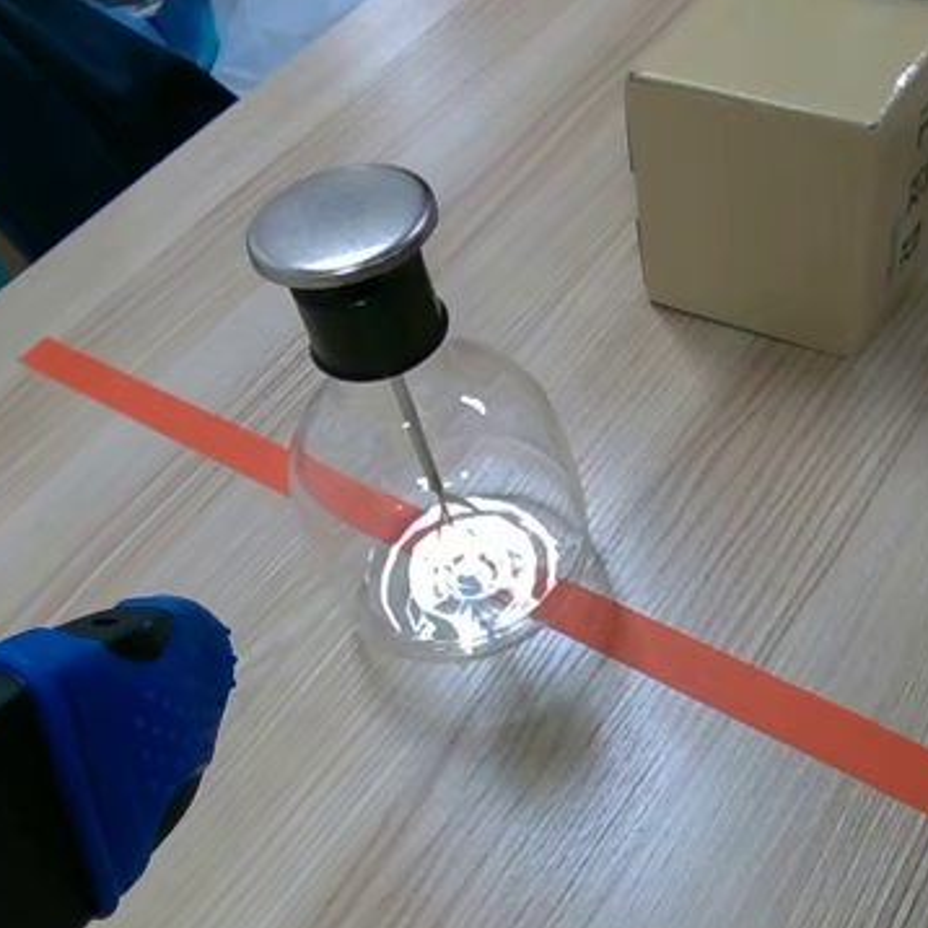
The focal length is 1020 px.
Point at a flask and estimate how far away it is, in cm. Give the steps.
Position in the image: (434, 480)
Edge pixels: (287, 190), (513, 642)
Apparent span = sqrt((513 - 287)^2 + (642 - 190)^2) = 505 px
True span: about 16.1 cm
Depth = focal length * true span / apparent span = 1020 * 16.1 / 505 = 32.5 cm
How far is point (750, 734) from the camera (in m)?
0.325
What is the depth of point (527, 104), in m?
0.558
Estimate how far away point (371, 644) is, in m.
0.371
